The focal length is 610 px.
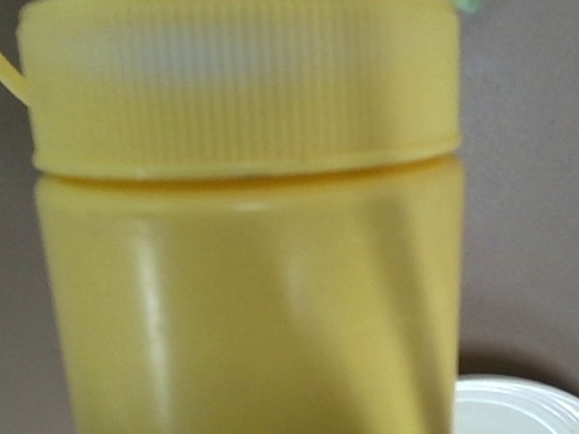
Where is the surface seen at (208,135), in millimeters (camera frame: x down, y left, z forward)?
(-9, 8, 65)

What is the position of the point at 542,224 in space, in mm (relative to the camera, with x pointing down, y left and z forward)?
(3, -120, 277)

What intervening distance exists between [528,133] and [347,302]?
0.734 feet

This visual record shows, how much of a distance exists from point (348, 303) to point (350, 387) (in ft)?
0.036

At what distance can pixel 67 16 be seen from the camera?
2.69 inches

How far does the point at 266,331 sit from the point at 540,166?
23.5 centimetres

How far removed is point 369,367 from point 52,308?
0.259 metres

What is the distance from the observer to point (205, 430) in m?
0.072

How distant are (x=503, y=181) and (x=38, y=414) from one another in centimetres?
26.3

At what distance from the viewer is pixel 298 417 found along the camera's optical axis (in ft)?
0.235

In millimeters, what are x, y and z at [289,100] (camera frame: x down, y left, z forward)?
(-12, 0, 65)

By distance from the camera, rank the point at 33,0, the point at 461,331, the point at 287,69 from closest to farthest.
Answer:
1. the point at 287,69
2. the point at 33,0
3. the point at 461,331

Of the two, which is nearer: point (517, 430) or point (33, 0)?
point (33, 0)

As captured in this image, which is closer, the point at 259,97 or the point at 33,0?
the point at 259,97

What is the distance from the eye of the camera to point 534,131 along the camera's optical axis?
10.42 inches

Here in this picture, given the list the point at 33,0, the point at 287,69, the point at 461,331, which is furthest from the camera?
the point at 461,331

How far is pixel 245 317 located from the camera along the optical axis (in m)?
0.068

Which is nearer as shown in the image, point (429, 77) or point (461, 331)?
point (429, 77)

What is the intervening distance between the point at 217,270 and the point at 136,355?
0.051ft

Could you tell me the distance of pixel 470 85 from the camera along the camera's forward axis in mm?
260

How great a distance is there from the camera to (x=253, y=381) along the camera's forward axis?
70 mm

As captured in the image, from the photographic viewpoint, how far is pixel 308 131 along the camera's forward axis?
6.6 centimetres

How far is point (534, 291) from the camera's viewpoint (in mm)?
287
